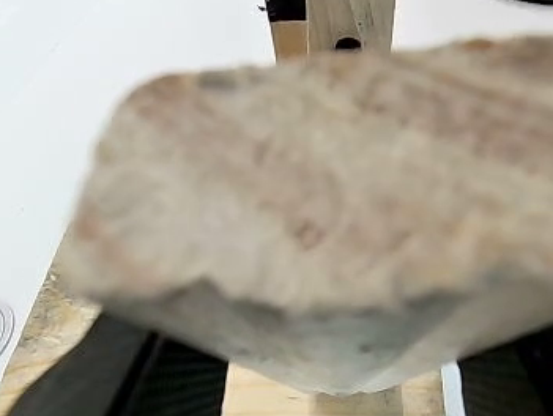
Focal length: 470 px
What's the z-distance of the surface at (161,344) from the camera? 6.5 centimeters
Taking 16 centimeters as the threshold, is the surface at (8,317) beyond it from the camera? Yes
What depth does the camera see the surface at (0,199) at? 34.8 centimeters
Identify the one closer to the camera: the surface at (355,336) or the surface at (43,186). The surface at (355,336)
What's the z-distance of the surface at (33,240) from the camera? 32.1 centimeters
